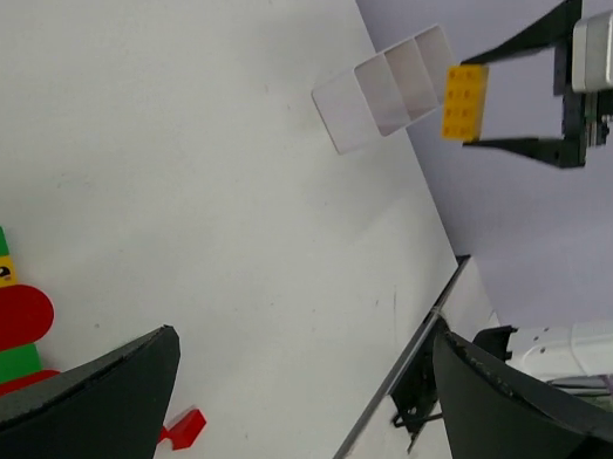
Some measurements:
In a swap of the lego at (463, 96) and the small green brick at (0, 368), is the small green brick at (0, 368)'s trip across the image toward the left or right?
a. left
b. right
b. right

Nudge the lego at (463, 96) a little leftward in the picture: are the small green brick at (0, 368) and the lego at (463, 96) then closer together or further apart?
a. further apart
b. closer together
b. closer together

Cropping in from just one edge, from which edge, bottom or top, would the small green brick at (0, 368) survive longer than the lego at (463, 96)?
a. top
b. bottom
a. top

